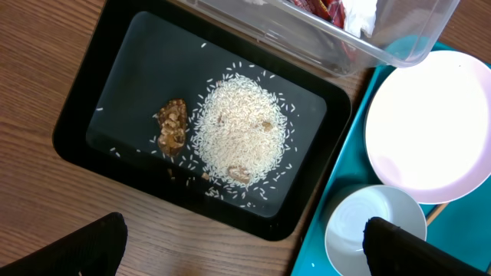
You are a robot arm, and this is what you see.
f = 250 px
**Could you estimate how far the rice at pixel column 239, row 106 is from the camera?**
11.4 inches

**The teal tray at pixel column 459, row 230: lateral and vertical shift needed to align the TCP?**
right 11.6 inches, down 7.6 inches

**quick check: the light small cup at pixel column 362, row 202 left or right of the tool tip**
right

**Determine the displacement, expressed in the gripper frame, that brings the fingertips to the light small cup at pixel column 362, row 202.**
right 5.8 inches, down 5.5 inches, forward 7.0 inches

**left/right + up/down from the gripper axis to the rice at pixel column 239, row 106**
left 0.3 inches, down 0.9 inches

